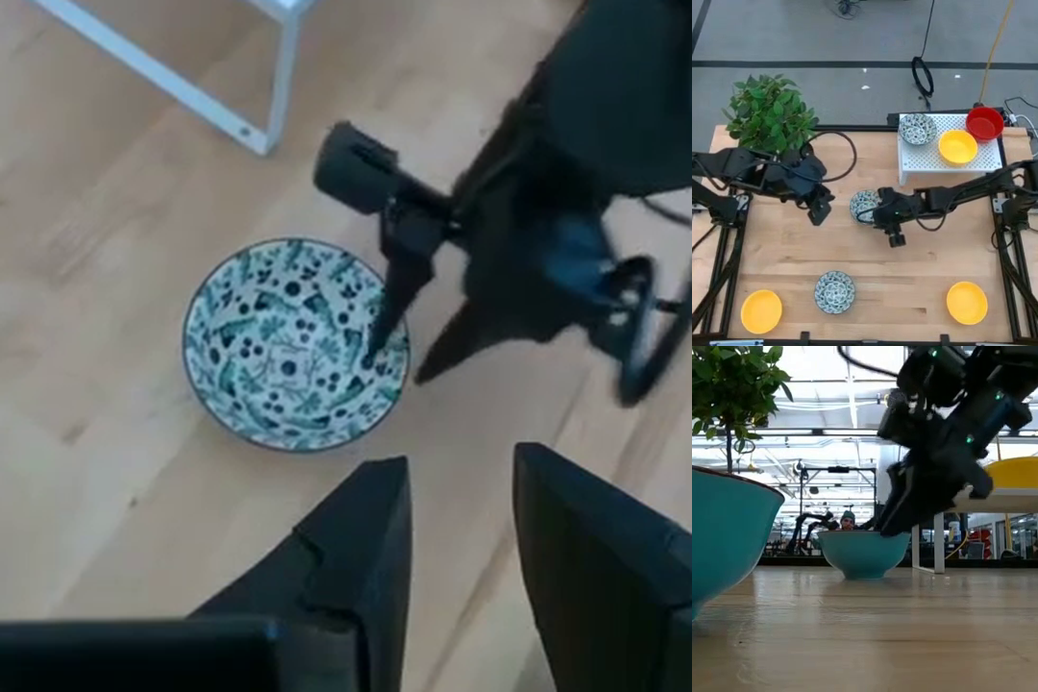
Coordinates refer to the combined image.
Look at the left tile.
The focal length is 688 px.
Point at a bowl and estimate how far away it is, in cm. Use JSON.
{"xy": [297, 350], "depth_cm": 41.0}
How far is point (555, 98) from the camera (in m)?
0.210
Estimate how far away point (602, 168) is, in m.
0.216
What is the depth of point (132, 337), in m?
0.395
